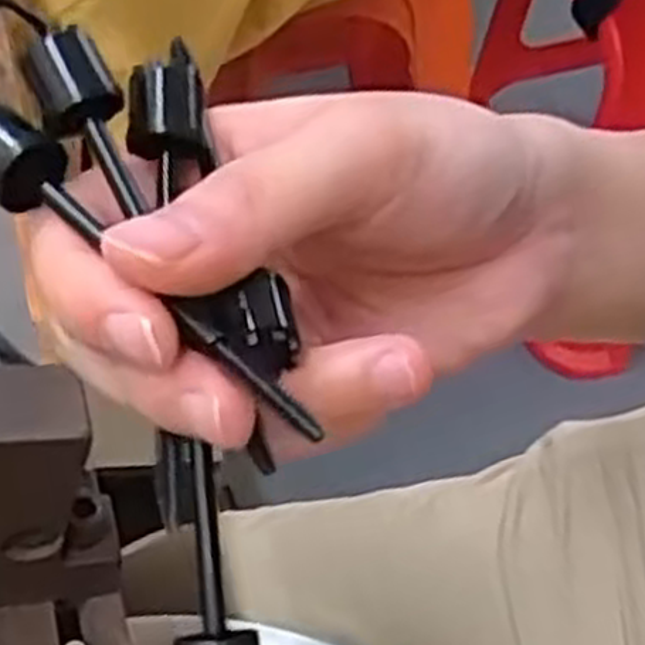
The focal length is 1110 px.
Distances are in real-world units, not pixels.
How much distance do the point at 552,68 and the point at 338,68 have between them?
0.276 m

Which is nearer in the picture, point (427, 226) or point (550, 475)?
point (427, 226)

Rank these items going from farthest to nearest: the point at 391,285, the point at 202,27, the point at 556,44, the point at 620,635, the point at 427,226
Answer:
the point at 556,44 > the point at 202,27 > the point at 620,635 > the point at 391,285 > the point at 427,226

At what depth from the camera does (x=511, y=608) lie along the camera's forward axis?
452 millimetres

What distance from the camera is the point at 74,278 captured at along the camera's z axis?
18.6 centimetres

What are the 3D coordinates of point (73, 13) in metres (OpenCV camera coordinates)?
(-0.149, -0.184, 0.675)

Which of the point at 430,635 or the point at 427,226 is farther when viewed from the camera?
the point at 430,635

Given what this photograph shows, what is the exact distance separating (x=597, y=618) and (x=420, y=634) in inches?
2.89

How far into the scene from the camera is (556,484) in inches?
18.53

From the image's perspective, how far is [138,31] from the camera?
2.421ft

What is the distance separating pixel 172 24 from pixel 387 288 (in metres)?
0.558

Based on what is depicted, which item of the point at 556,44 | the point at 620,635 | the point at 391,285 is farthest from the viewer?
the point at 556,44

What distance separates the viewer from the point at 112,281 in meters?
0.181

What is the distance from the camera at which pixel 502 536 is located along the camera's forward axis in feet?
1.520

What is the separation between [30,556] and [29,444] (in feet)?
0.151

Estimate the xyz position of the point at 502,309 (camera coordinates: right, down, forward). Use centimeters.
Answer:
(4.0, -0.3, 24.5)

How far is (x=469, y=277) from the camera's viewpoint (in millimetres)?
243

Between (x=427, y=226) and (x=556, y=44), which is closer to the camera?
(x=427, y=226)

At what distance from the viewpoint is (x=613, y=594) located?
1.453 feet

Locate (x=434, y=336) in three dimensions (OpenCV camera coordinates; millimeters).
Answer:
(25, 3, 243)

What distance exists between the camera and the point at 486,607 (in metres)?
0.454

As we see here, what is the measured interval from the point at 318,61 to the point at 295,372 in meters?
1.246

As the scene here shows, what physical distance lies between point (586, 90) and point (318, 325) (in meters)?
1.349
